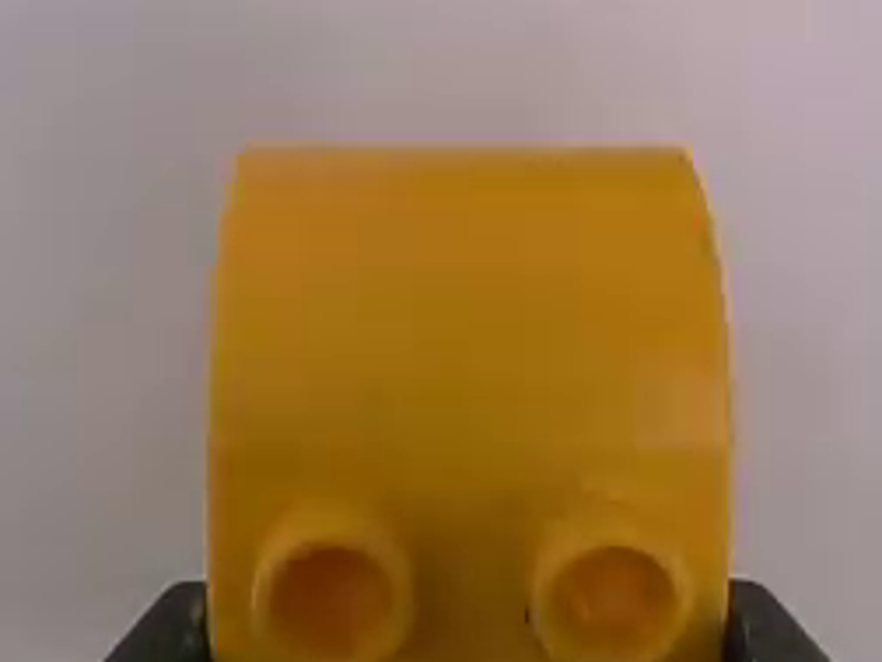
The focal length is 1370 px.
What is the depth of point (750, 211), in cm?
13.3
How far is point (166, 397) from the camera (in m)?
0.14
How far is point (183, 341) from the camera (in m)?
0.14
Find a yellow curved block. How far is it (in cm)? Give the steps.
Pixel: (470, 397)
Endpoints: (211, 572), (726, 572)
Span in the image = 726 - 211 = 515 px
True span ≈ 3.2 cm
Depth = focal length × true span / span in the image = 1370 × 3.2 / 515 = 8.5 cm
